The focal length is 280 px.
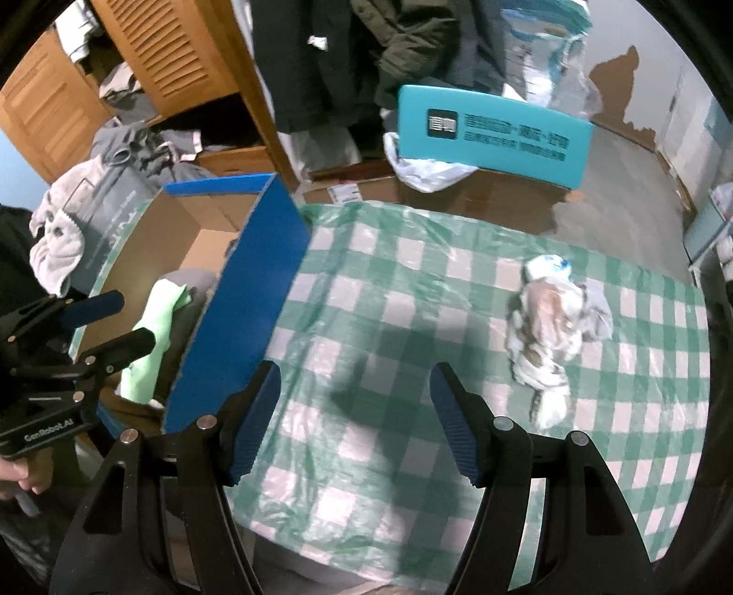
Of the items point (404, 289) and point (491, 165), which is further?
point (491, 165)

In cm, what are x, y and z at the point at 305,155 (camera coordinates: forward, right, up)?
(71.0, -13.7, 38.9)

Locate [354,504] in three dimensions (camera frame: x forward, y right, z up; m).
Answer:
(0.210, 0.000, -0.193)

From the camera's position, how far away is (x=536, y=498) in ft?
0.586

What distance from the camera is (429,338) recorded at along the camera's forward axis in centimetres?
27.3

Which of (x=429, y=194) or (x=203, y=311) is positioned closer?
(x=203, y=311)

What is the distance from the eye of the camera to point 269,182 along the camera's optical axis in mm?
246

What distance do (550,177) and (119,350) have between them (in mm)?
593

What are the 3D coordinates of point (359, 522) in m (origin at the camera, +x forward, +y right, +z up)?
(0.200, 0.004, -0.210)

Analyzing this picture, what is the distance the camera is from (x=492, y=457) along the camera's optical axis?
0.201ft

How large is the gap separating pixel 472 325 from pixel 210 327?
245mm

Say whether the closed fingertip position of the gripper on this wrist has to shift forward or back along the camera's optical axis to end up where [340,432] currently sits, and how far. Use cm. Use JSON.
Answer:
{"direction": "forward", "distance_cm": 11.5}

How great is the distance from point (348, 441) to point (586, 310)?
242 mm

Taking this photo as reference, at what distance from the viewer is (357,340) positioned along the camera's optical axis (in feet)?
0.911

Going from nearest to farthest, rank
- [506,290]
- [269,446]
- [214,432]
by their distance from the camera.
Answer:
[214,432]
[269,446]
[506,290]

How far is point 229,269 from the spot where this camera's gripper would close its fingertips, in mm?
150

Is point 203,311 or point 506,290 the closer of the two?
point 203,311

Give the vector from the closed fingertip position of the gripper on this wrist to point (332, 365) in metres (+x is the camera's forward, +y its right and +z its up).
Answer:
(0.139, -0.023, -0.031)

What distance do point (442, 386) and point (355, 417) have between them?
0.570 ft

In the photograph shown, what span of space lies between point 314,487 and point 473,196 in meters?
0.542

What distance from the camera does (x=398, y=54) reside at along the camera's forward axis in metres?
0.315

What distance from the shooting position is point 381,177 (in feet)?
2.147

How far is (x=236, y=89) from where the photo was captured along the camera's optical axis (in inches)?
21.31

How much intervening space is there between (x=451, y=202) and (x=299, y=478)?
54.6cm

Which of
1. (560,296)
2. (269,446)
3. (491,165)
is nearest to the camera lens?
(560,296)

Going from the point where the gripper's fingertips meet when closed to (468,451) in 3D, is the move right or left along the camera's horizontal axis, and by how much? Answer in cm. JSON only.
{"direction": "right", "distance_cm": 3.2}

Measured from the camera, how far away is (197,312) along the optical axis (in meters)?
0.315
